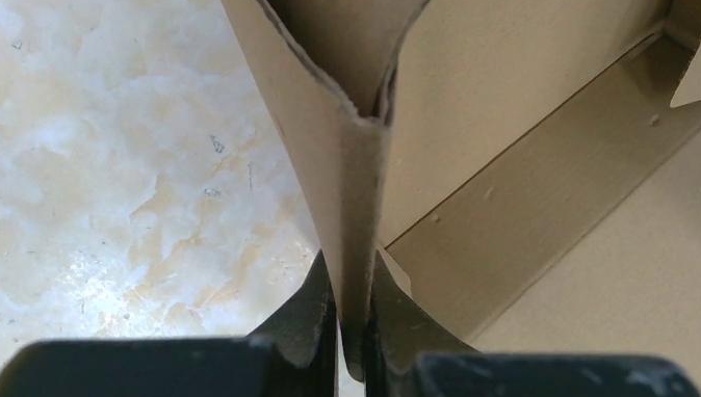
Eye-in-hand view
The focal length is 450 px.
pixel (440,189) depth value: 216 millimetres.
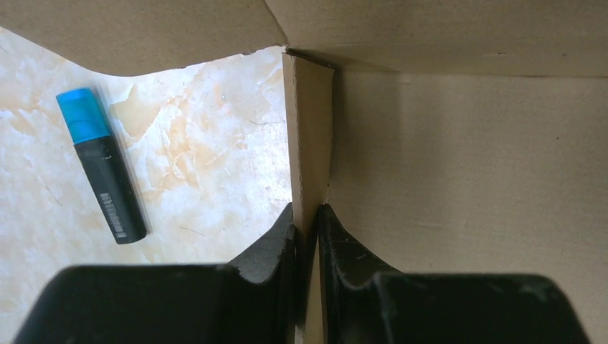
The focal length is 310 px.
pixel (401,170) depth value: 145 millimetres.
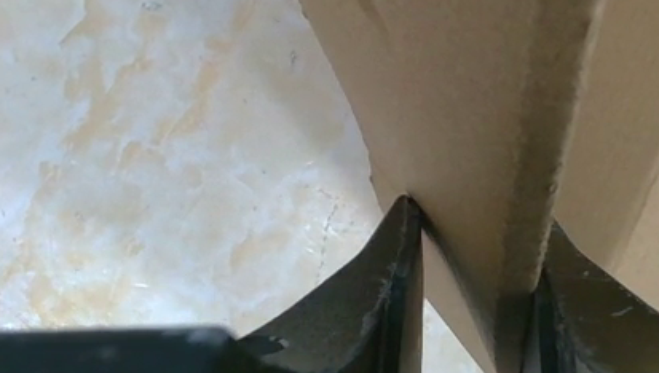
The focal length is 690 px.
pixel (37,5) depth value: 331 millimetres.
